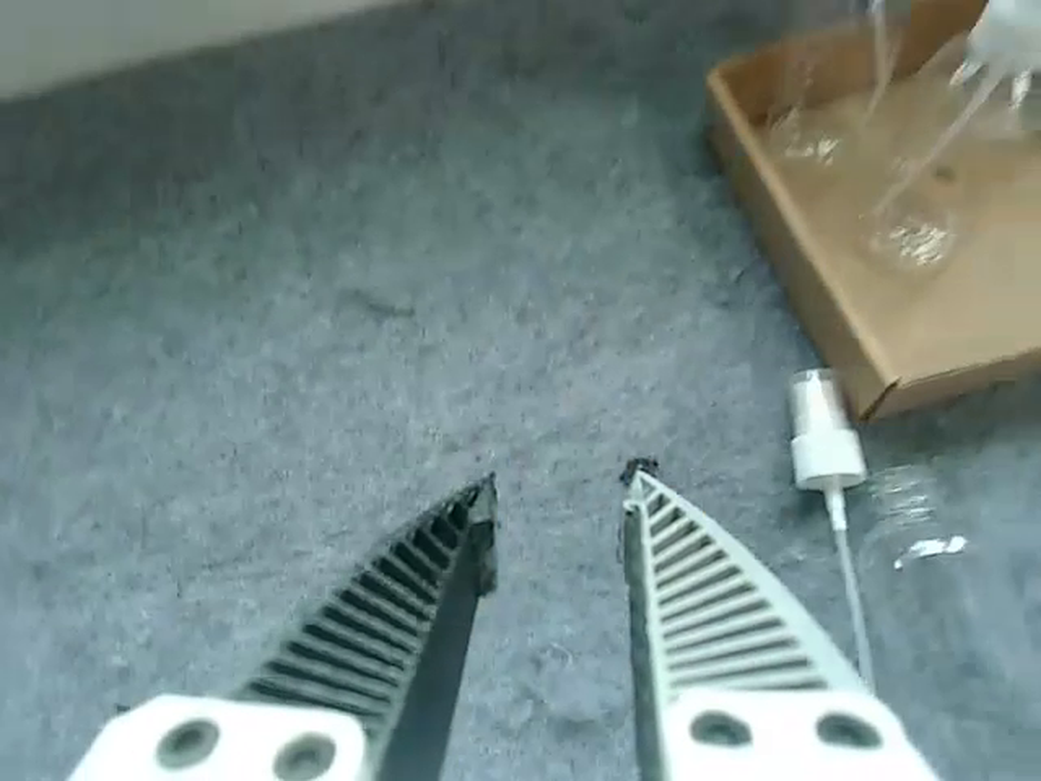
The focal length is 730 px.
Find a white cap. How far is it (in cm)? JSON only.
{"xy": [825, 443], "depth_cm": 25.5}
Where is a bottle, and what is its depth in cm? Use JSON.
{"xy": [945, 601], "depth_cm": 25.0}
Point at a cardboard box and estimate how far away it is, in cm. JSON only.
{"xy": [908, 340], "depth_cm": 28.3}
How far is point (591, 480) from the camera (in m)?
0.285
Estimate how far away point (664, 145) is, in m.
0.336
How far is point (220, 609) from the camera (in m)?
0.292
